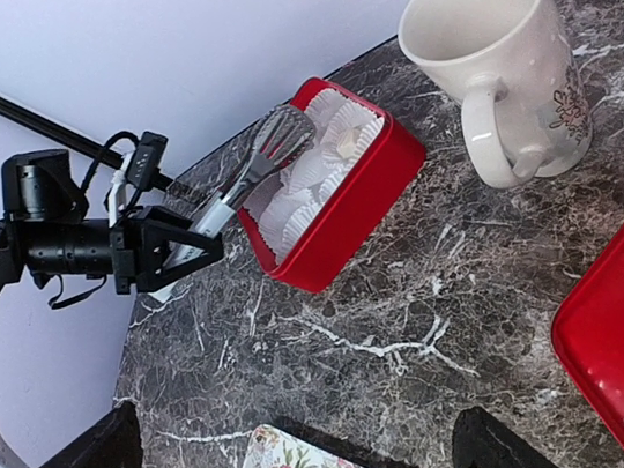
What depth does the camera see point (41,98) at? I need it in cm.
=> 68.4 cm.
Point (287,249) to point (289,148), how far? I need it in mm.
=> 104 mm.
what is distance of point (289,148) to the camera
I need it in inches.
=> 15.0 in.
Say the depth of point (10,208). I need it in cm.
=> 30.0 cm.
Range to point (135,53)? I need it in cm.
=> 56.9 cm.
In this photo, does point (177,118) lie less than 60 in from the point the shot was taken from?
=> Yes.
